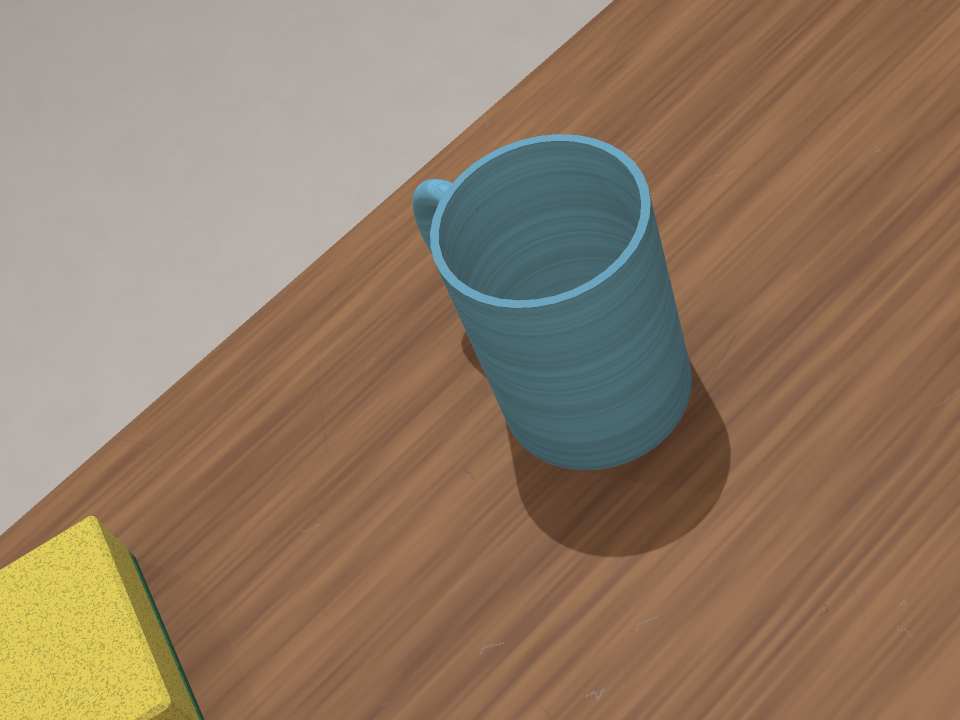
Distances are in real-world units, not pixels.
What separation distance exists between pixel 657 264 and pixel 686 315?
88mm

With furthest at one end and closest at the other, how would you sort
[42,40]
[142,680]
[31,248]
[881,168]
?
1. [42,40]
2. [31,248]
3. [881,168]
4. [142,680]

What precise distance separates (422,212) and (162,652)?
182 millimetres

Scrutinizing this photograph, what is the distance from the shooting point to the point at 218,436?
556mm

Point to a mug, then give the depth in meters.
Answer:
(582, 343), 0.440 meters

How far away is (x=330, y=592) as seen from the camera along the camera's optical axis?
19.70 inches

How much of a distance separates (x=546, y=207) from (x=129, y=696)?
0.725 ft

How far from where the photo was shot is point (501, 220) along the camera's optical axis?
0.486 m

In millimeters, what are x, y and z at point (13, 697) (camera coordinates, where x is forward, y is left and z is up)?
(467, 160, -115)

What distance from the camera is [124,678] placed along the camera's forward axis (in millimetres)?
460

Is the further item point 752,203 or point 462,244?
point 752,203

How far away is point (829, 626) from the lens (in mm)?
445

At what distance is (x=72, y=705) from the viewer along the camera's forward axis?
0.459 m

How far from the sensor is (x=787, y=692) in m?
0.436

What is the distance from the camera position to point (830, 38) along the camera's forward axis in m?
0.596

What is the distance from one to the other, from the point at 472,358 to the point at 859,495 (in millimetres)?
161

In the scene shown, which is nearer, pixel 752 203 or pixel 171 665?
pixel 171 665

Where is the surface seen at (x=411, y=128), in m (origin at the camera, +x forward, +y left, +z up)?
(1.825, 0.092, 0.309)
